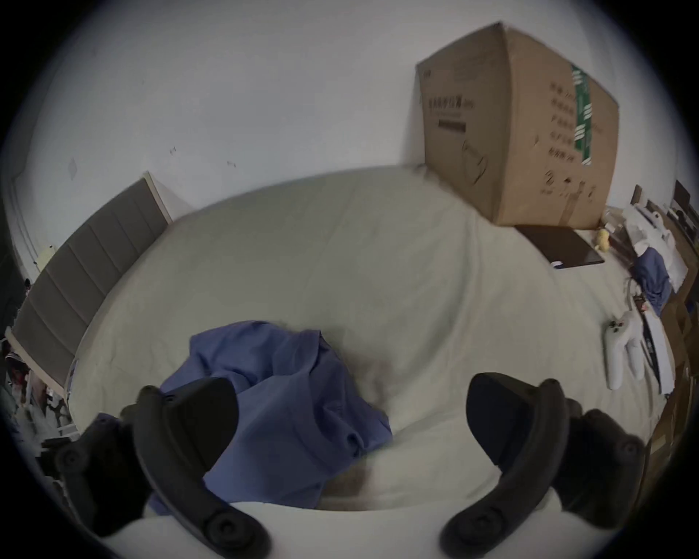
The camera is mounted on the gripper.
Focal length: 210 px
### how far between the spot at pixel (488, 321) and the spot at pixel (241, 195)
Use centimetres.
approximately 106.7 cm

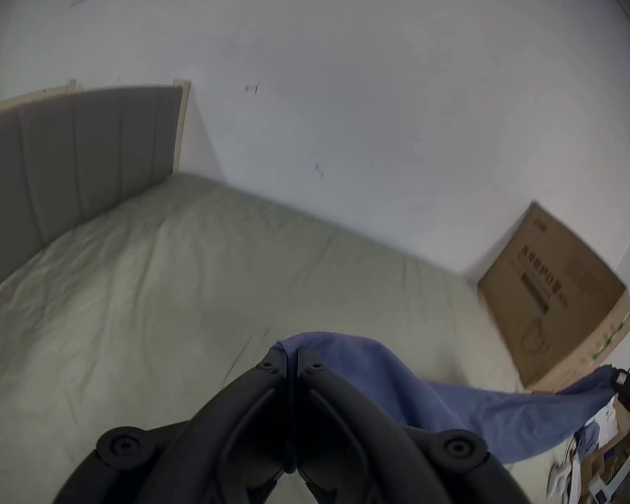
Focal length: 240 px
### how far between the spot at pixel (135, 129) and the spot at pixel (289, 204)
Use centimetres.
approximately 63.3 cm

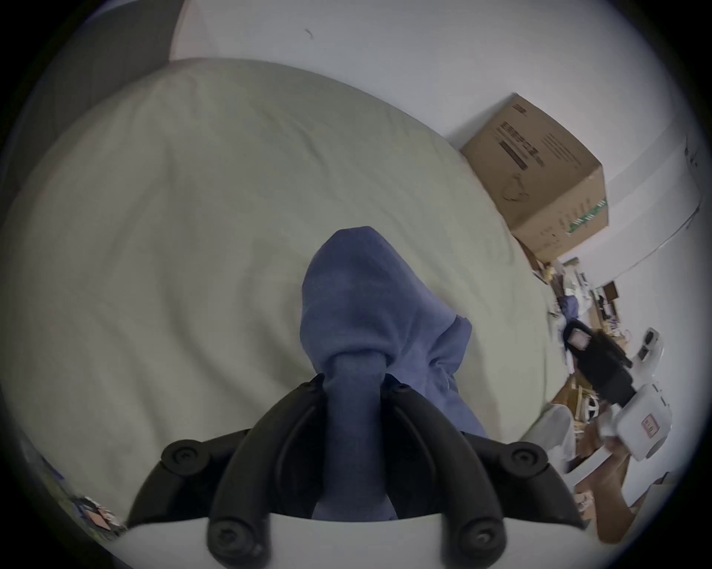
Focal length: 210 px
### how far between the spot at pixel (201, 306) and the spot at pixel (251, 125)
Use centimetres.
approximately 29.8 cm

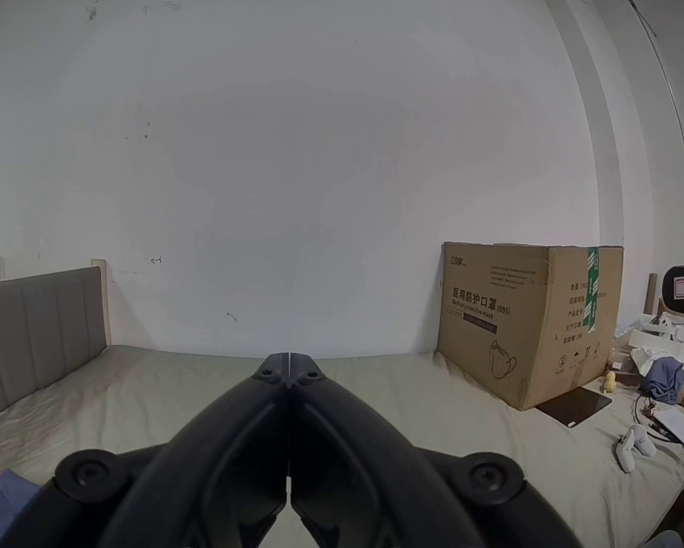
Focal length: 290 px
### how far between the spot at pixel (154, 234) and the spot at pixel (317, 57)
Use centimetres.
approximately 107.2 cm

